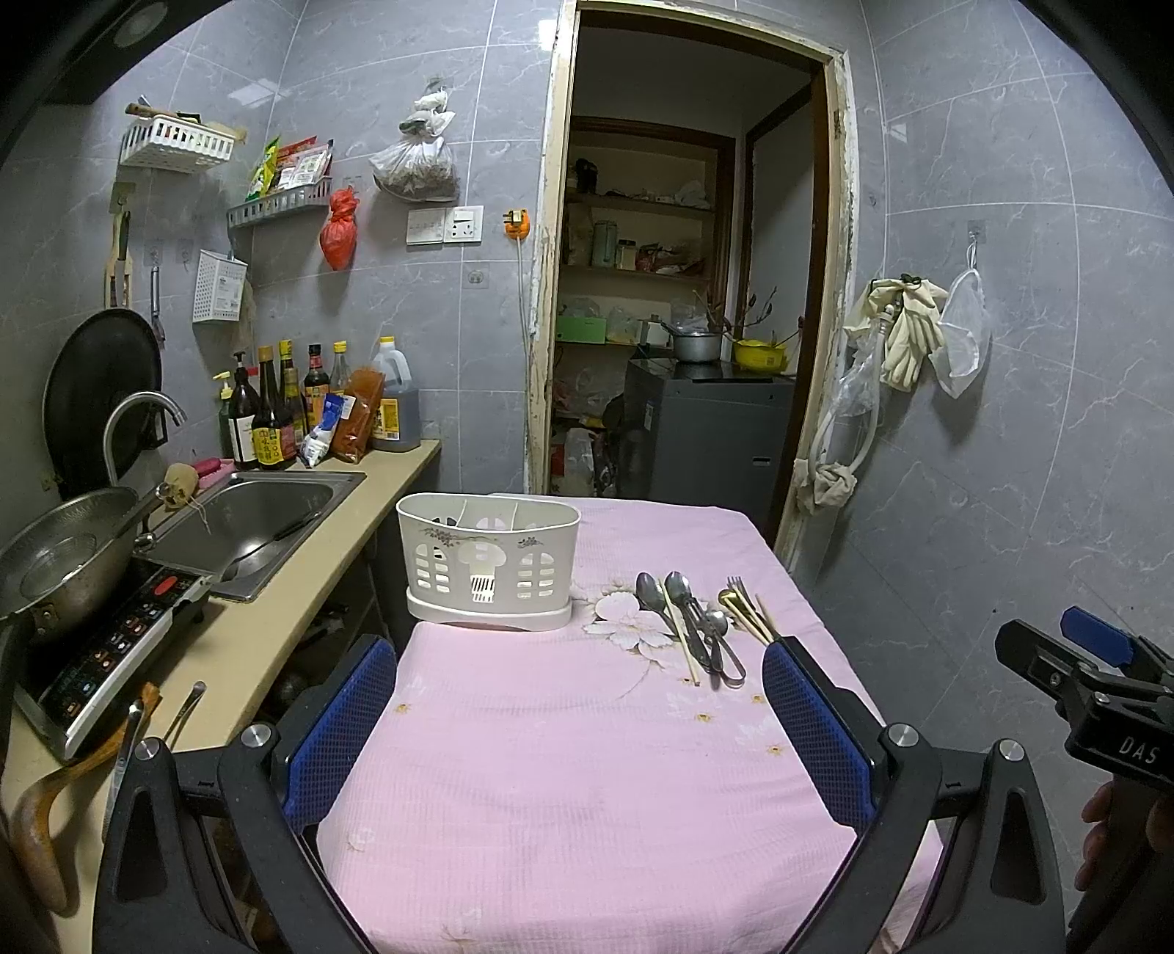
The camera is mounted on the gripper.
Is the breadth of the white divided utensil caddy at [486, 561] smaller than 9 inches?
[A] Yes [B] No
A
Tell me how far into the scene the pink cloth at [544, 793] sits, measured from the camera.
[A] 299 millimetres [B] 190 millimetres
A
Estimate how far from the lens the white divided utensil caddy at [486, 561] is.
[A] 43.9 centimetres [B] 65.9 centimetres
A
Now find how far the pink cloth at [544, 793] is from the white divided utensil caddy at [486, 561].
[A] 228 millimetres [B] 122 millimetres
A
